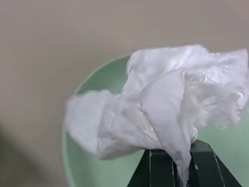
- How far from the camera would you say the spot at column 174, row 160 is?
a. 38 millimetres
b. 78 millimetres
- b.
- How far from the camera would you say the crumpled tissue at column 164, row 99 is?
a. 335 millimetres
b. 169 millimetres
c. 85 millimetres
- c.
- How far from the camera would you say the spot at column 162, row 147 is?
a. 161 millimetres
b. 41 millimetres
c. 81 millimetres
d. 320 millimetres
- c.
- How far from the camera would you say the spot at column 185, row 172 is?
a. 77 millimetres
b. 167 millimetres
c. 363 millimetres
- a.
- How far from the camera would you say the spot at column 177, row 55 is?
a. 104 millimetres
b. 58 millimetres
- a.
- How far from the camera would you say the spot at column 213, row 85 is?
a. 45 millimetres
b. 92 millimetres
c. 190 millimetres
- b.
